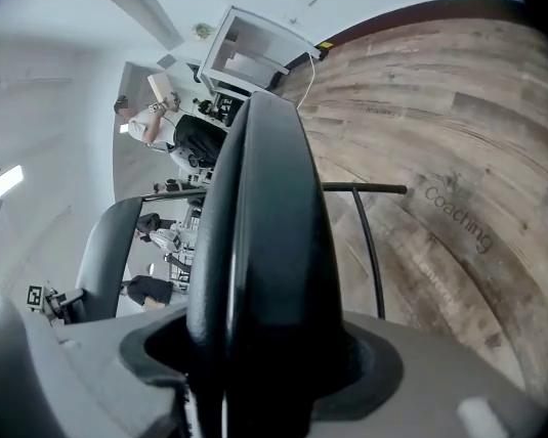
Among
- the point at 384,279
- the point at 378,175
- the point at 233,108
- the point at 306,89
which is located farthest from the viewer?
the point at 233,108

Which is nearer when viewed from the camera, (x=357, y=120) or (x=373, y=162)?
(x=373, y=162)

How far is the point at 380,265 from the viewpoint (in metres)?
0.397

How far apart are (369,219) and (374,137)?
30.4 centimetres

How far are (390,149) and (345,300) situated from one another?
1.680 ft

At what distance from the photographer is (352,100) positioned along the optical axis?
1.960 ft

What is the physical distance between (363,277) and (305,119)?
0.996 metres

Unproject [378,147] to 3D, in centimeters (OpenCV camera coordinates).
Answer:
(36.8, -25.0, 47.3)

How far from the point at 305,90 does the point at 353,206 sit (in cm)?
107.9

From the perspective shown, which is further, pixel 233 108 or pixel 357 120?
pixel 233 108

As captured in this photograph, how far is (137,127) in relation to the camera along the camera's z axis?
1133mm

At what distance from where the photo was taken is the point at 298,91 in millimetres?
1134

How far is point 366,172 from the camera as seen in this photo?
0.508m

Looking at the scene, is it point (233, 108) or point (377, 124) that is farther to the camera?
point (233, 108)

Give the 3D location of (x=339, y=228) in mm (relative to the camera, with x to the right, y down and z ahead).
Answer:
(245, 34, 561)

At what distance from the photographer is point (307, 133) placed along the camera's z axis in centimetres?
90.1

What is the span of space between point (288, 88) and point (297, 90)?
1.030 feet

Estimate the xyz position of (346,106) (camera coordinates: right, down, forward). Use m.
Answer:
(0.357, -0.537, 0.632)

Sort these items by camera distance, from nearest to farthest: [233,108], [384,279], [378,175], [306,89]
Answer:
[384,279], [378,175], [306,89], [233,108]

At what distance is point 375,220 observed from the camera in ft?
1.464

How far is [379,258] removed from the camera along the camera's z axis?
40.6cm

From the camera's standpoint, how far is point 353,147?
572 millimetres

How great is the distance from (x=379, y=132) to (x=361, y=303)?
0.578 m
